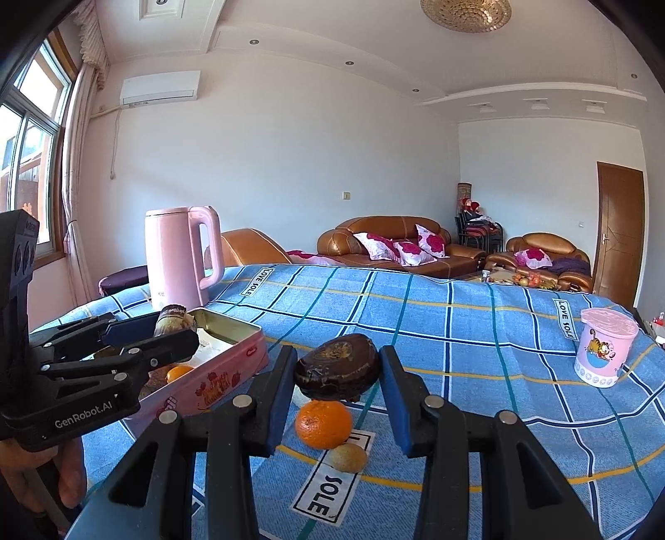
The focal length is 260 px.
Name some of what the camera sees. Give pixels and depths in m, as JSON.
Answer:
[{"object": "mandarin", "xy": [323, 423], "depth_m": 0.179}, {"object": "small tan fruit", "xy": [347, 457], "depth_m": 0.157}]

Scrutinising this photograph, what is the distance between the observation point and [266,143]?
2.23 meters

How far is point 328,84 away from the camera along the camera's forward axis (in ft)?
7.73

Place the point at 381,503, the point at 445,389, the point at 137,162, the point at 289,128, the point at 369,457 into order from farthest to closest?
the point at 289,128, the point at 137,162, the point at 445,389, the point at 369,457, the point at 381,503

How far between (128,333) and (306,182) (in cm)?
268.9

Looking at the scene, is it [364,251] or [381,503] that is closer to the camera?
[381,503]

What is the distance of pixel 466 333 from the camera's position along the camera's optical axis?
1.140 ft

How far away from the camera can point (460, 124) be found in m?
3.62

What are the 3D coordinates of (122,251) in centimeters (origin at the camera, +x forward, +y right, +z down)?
(170.4, -194.0, -32.0)

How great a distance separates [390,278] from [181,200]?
7.355 ft

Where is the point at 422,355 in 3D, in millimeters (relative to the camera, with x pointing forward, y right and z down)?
(313, 114, 91)

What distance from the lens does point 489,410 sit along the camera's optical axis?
0.20 meters

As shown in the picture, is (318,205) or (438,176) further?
(438,176)

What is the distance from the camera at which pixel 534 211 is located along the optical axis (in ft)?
9.61

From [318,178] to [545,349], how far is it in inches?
107.35

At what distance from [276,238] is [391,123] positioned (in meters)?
2.27

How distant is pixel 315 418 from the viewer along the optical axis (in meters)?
0.18

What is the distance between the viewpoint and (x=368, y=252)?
8.089ft
